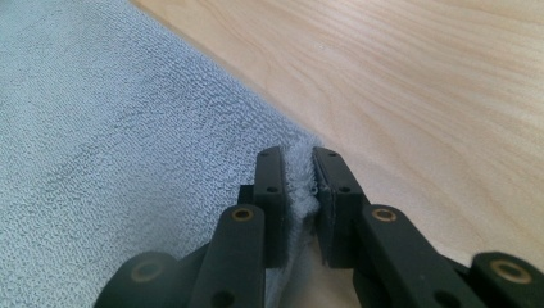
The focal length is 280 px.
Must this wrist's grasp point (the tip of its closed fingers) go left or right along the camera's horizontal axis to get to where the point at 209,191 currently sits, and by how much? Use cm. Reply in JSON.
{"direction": "left", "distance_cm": 3.2}

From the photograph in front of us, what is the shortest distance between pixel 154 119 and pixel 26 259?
77 millimetres

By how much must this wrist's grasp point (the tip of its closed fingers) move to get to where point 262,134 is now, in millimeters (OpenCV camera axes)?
(-13, -17, 4)

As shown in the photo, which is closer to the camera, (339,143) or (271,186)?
(271,186)

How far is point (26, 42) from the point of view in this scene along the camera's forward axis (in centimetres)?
19.5

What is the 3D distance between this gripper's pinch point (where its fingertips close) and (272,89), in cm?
5.1

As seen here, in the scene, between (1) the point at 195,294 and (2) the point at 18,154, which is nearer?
(1) the point at 195,294

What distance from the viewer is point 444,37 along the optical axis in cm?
13.6

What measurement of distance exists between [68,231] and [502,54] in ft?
0.670

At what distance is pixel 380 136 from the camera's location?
120 mm

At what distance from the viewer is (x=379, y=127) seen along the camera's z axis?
122 millimetres

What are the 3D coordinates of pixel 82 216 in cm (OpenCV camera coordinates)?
(-8.0, 2.6, 11.7)

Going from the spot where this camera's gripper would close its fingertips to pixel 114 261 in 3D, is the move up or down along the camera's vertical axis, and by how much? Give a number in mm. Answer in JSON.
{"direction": "down", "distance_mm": 31}

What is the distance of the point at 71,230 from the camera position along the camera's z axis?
0.114 metres

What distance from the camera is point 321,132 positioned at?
122 millimetres

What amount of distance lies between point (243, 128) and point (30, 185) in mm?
110

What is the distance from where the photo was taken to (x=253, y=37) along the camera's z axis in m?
0.162

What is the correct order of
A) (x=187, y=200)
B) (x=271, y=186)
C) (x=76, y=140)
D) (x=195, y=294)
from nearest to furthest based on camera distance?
(x=195, y=294) → (x=271, y=186) → (x=187, y=200) → (x=76, y=140)

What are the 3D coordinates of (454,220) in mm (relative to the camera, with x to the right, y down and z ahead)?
(67, 24, 101)

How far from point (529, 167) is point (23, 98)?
0.863 ft

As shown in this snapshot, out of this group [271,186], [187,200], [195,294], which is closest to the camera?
[195,294]

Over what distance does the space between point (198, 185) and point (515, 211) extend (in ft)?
0.382

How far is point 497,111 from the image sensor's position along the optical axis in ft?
0.377

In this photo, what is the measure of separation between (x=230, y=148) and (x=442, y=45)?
113 millimetres

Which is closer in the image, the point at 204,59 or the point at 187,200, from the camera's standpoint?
the point at 187,200

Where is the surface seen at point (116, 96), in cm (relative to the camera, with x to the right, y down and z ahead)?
(-8.8, -3.3, 15.7)

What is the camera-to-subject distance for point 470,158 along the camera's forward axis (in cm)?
10.9
